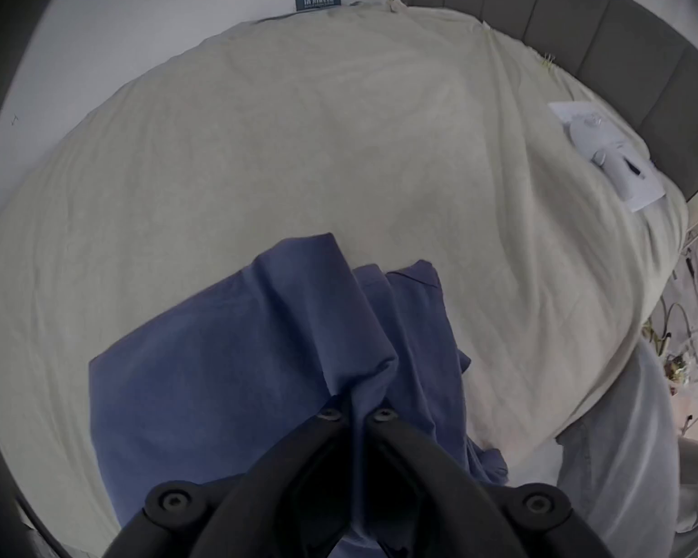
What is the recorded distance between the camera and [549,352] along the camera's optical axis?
0.137 m

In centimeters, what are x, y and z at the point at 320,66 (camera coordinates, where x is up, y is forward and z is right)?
(29.7, 28.0, -4.3)

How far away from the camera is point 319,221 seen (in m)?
0.182

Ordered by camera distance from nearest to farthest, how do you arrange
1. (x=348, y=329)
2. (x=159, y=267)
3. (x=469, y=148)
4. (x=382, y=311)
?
(x=348, y=329)
(x=382, y=311)
(x=159, y=267)
(x=469, y=148)

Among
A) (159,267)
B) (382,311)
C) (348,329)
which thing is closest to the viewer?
(348,329)

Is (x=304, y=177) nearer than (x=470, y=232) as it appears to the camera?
No

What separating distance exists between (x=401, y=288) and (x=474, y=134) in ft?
0.643

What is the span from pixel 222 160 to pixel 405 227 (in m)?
0.184

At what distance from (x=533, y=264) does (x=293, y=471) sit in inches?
7.80

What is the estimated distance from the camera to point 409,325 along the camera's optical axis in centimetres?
14.0

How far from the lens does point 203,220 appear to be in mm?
188

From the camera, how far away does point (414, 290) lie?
0.495ft

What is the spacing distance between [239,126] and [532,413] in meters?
0.366

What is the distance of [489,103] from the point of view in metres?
0.240

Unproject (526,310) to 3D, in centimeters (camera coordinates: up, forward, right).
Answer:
(-2.1, 15.0, 12.2)

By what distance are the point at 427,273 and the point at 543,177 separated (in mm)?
179

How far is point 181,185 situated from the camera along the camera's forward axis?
205mm

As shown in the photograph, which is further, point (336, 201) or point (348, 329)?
point (336, 201)

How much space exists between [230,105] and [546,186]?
36.7 cm

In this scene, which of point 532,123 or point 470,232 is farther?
point 532,123

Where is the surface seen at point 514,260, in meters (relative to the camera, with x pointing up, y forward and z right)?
(0.015, 0.164, 0.122)

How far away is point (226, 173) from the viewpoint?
207 millimetres

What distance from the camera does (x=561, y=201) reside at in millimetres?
186
